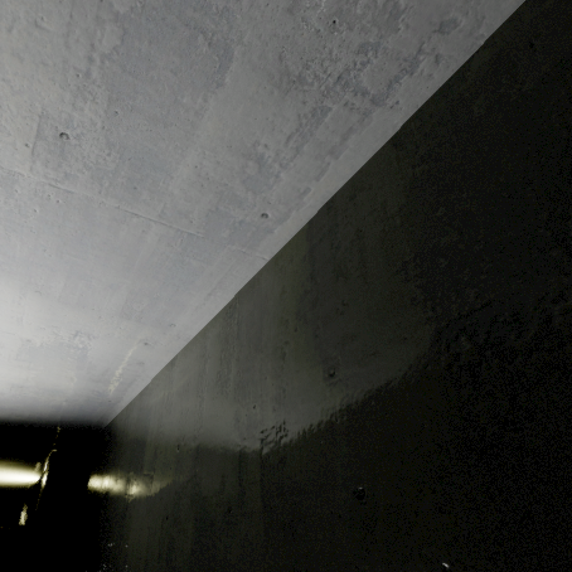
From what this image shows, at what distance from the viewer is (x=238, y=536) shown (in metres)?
1.97

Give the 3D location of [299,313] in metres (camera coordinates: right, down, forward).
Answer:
(0.06, 0.14, 2.09)

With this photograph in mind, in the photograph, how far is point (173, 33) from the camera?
4.80ft

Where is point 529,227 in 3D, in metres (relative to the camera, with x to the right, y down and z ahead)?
(0.67, -0.16, 1.19)

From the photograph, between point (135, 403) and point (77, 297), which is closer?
point (77, 297)

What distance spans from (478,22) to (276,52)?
0.70m

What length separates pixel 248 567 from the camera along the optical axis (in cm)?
182

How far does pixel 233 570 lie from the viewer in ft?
6.30

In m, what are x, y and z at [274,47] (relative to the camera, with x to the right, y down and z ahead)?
(-0.05, -0.87, 1.53)

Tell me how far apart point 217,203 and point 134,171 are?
0.45m

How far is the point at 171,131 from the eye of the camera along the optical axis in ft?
5.88

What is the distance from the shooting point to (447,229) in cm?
143

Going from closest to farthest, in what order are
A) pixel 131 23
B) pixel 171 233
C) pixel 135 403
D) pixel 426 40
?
1. pixel 131 23
2. pixel 426 40
3. pixel 171 233
4. pixel 135 403

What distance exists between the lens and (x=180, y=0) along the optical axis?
1383mm

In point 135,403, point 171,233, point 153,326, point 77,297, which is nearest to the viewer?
point 171,233

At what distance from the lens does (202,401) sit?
289 centimetres

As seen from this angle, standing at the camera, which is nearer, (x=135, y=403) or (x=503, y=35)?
(x=503, y=35)

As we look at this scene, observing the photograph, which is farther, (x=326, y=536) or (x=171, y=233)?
(x=171, y=233)

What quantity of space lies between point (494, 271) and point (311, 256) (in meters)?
1.03

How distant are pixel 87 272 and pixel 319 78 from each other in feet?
6.31

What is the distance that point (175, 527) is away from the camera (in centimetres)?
267

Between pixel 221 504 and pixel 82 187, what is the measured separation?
1895mm

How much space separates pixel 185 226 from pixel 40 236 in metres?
0.89
